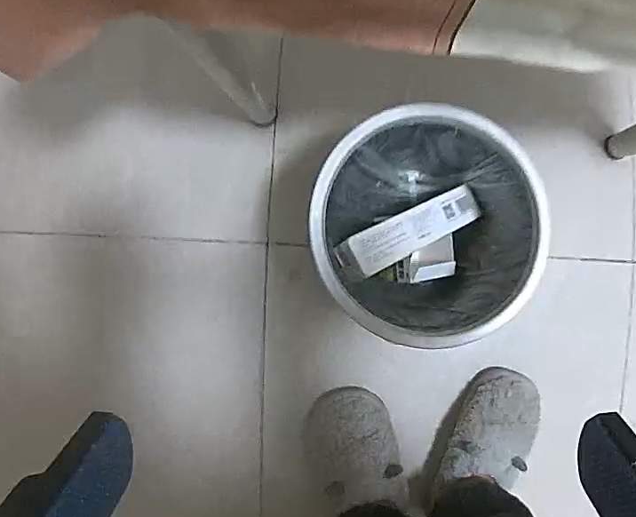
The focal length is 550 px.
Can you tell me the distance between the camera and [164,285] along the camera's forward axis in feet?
2.58

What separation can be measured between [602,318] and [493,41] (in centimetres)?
60.7

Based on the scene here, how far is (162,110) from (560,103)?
24.17 inches

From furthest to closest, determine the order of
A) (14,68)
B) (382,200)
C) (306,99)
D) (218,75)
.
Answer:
1. (306,99)
2. (382,200)
3. (218,75)
4. (14,68)

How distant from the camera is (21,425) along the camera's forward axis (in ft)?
2.60

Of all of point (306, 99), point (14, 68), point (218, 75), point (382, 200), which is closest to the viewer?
point (14, 68)

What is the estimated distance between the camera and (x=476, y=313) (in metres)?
0.55

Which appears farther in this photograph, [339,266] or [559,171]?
[559,171]

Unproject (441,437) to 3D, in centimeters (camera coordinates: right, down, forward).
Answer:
(18.3, 26.9, 77.5)

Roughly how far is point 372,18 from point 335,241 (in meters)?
0.31

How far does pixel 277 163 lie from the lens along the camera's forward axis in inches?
30.89

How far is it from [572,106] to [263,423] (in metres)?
0.68

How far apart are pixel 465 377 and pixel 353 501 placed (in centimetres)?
24.4

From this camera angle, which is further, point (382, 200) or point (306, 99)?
point (306, 99)

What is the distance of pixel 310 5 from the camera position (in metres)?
0.28

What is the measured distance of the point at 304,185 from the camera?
2.572 ft

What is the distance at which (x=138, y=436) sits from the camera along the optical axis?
789mm

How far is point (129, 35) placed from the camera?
796 millimetres

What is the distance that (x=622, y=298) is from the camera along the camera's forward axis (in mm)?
764

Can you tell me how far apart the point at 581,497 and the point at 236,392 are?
58.9cm

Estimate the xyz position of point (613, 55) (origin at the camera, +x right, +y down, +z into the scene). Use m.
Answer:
(0.192, -0.134, 0.304)

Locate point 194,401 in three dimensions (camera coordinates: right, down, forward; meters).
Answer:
(-0.187, 0.214, 0.787)
